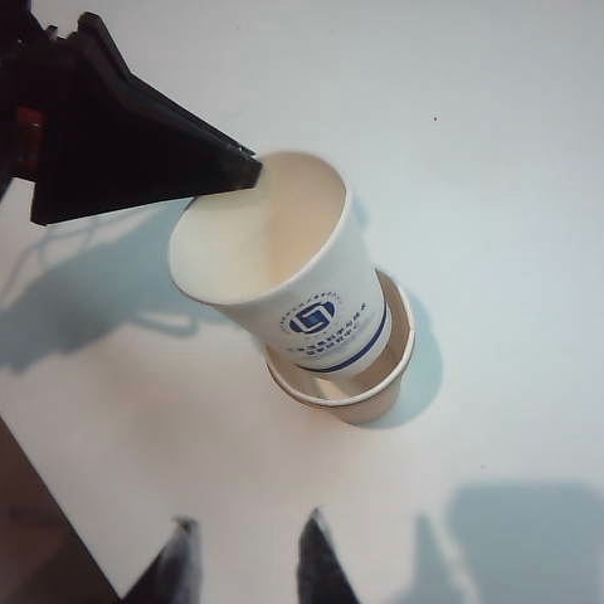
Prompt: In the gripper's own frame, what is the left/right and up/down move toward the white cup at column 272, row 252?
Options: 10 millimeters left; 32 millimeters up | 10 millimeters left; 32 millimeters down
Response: 10 millimeters left; 32 millimeters down

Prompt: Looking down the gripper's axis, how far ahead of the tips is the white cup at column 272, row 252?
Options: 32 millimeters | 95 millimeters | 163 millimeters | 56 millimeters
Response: 163 millimeters

